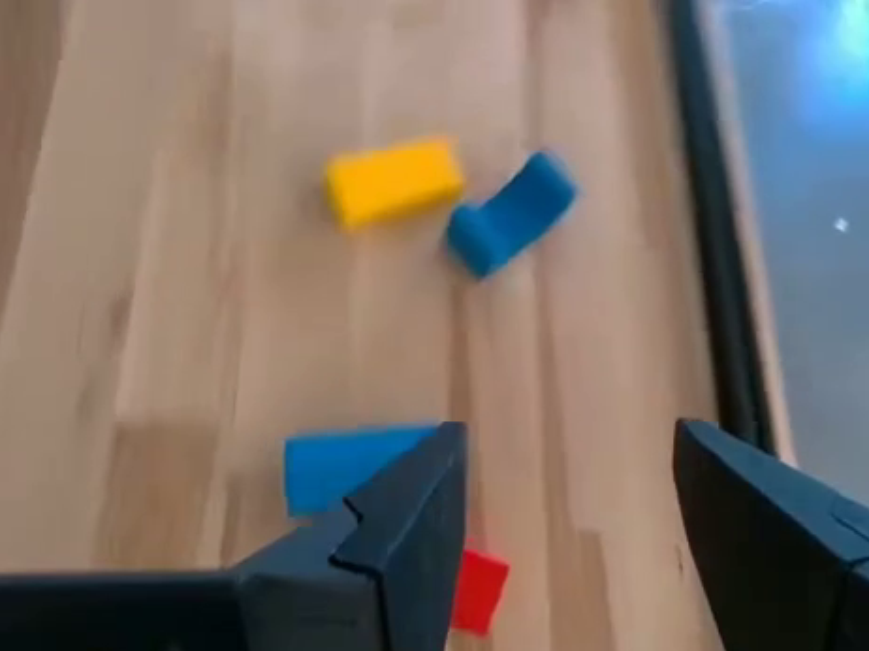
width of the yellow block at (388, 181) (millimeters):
33
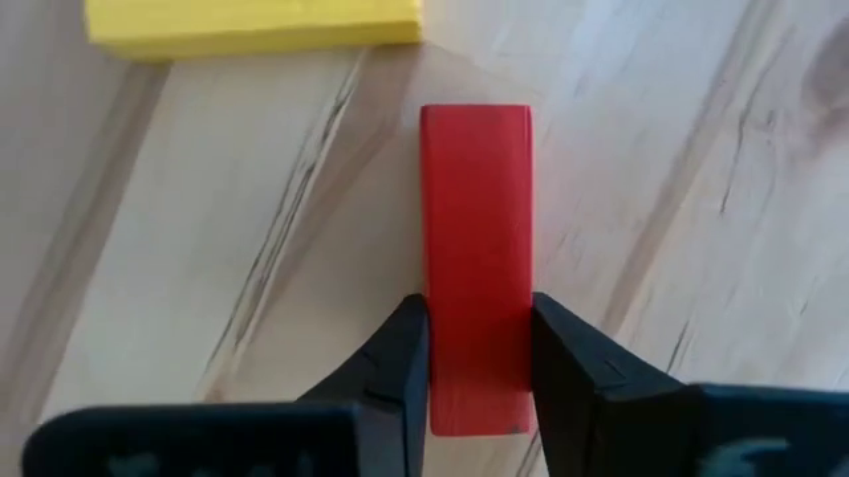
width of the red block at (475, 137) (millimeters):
23
